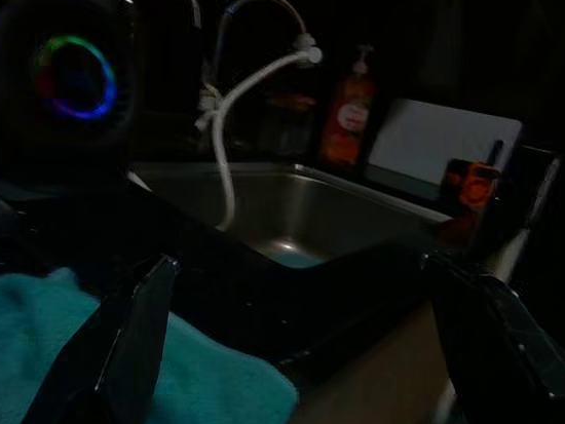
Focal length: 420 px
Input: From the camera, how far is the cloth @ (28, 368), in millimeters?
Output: It's 144 millimeters away.
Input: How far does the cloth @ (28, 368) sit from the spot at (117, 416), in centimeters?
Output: Just about 10.1 centimeters.
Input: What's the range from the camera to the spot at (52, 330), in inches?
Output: 6.2 inches or so.
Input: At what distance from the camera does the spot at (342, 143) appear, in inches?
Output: The depth is 37.1 inches.
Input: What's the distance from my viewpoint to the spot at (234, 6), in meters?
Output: Somewhere near 0.706 meters.
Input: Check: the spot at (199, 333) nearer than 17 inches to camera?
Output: Yes
